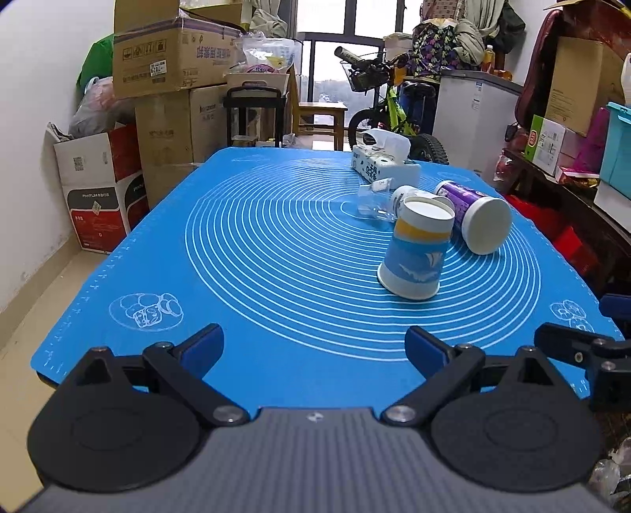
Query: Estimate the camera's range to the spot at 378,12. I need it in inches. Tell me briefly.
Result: The spot at 378,12 appears at a camera distance of 88.1 in.
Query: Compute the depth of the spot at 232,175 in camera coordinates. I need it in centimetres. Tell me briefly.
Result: The spot at 232,175 has a depth from the camera of 53.6 cm.
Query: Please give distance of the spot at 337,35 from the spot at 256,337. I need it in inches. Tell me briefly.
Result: The spot at 256,337 lies at a distance from the spot at 337,35 of about 128.1 in.
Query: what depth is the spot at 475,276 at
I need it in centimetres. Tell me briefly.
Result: From the lens, the spot at 475,276 is about 31.4 cm away.
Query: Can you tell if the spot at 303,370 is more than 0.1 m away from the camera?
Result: yes
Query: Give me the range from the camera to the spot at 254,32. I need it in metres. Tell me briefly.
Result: The z-distance from the camera to the spot at 254,32 is 1.001 m.
